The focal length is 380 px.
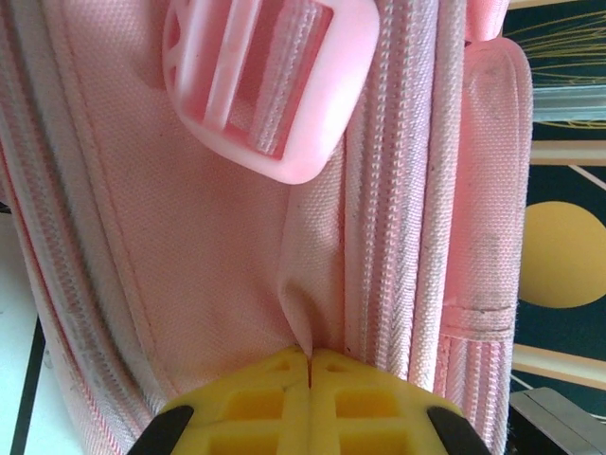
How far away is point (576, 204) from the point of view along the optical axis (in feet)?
2.024

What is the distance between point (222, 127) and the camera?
0.071 m

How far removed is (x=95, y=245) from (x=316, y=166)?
5.5 cm

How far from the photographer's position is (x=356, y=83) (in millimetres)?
65

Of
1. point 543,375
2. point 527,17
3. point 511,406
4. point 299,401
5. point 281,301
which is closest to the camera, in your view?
point 299,401

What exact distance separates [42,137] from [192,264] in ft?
0.136

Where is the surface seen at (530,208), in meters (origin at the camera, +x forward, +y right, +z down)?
(0.643, 0.397, -0.038)

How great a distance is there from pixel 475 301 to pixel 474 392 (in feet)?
0.075

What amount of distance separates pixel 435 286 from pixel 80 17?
89 millimetres

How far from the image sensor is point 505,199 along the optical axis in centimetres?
8.6

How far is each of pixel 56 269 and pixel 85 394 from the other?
0.035 meters

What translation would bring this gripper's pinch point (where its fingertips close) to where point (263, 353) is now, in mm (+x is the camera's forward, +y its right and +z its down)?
(2, -11, -3)

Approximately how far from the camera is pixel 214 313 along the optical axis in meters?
0.095

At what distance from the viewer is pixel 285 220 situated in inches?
3.40

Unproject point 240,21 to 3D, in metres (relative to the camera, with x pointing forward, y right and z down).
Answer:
(0.064, -0.010, -0.036)

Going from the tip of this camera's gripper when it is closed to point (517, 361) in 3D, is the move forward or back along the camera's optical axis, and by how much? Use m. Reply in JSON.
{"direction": "forward", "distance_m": 0.528}

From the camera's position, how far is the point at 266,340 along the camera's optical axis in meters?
0.095

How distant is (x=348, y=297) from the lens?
0.276ft

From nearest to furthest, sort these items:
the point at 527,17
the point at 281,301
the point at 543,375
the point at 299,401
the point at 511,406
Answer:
the point at 299,401 < the point at 281,301 < the point at 511,406 < the point at 527,17 < the point at 543,375

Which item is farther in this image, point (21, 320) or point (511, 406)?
point (511, 406)

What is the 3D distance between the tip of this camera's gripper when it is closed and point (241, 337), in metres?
0.018

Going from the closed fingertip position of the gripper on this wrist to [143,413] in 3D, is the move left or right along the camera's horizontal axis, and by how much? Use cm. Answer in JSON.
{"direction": "left", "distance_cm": 4.4}

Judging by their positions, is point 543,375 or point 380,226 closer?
point 380,226

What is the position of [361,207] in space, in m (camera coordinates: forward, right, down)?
(0.077, 0.012, -0.005)

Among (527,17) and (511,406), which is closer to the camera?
(511,406)

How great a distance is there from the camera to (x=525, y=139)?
8.4 centimetres

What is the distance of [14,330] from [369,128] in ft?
0.352
